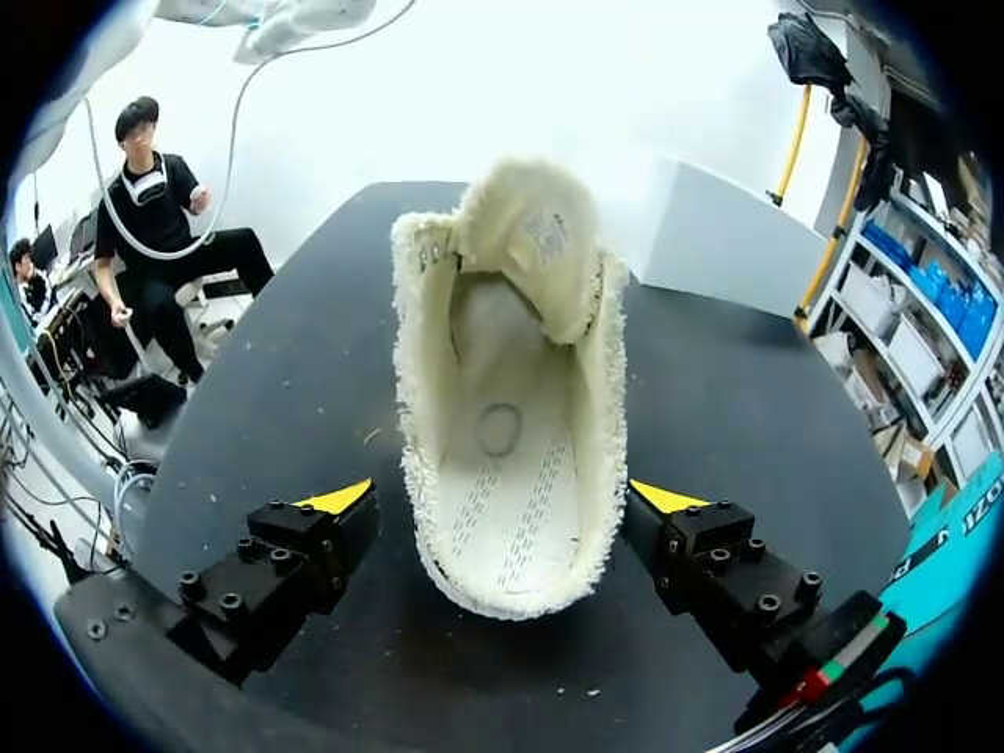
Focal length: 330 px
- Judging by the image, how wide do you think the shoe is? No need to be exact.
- 8 centimetres
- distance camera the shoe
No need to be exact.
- 17 centimetres
